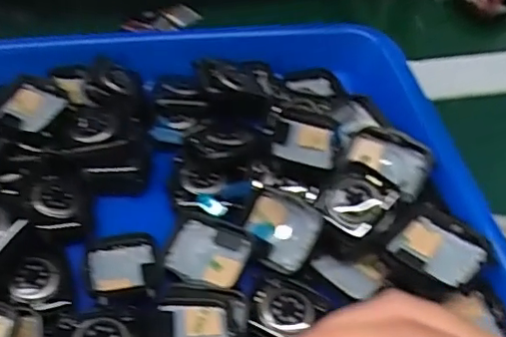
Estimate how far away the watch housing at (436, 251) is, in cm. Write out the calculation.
Edge pixels: (397, 227), (473, 279)
Physical size ≈ 4.3 cm
Size in the image = √((473 - 397)² + (279 - 227)²) = 92 px
Focal length ≈ 580 px
Distance from the camera = focal length · physical size / size in the image = 580 · 4.3 / 92 = 27.1 cm
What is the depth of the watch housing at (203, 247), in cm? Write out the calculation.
Edge pixels: (172, 236), (243, 269)
Physical size ≈ 3.9 cm
Size in the image = √((243 - 172)² + (269 - 236)²) = 78 px
Distance from the camera = focal length · physical size / size in the image = 580 · 3.9 / 78 = 29.0 cm
